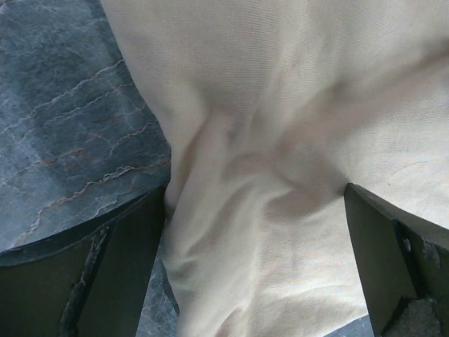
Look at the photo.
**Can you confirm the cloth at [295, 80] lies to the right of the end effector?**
yes

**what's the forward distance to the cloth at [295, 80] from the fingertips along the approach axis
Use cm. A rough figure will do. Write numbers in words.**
three centimetres

